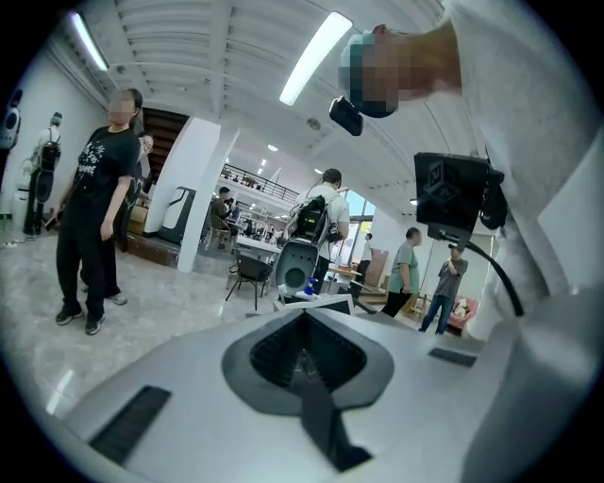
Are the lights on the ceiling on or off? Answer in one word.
On
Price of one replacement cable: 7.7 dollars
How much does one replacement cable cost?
7.7 dollars
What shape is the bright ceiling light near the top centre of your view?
A long, narrow strip
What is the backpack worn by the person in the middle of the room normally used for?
It is used for carrying belongings on your back.
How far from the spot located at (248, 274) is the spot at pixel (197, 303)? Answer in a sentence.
I get 65 cm.
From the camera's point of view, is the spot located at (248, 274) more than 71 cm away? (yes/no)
yes
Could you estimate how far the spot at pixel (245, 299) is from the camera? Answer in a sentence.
It's roughly 163 cm from the lens.
